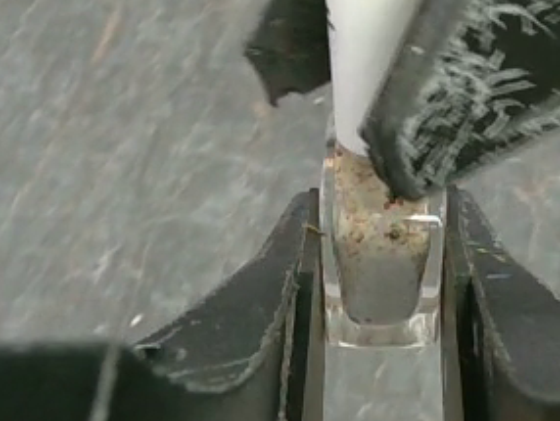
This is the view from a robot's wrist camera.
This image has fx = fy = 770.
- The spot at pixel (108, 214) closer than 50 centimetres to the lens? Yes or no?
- No.
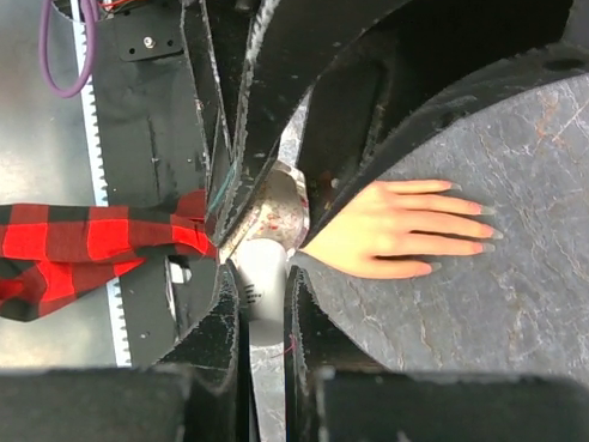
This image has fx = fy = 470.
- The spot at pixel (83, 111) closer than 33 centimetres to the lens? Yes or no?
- No.
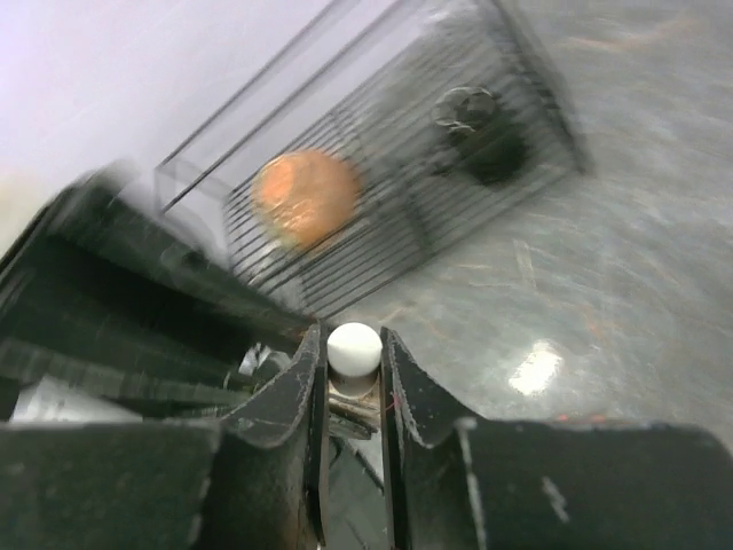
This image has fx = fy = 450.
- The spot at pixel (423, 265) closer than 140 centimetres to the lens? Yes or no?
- Yes.
